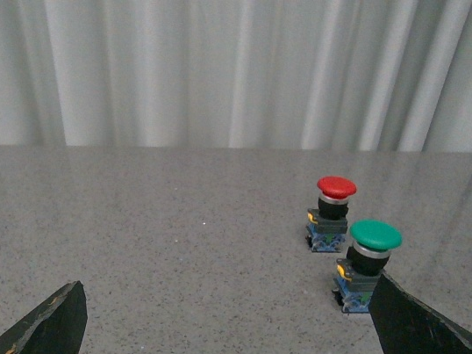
> What forward advance puts the fingertips level with the red-capped button located at (334, 186)? No need to be exact.
About 241mm.
> Distance between end-effector fingertips and the green-capped button located at (373, 234)? No need to be exact.
About 219mm.
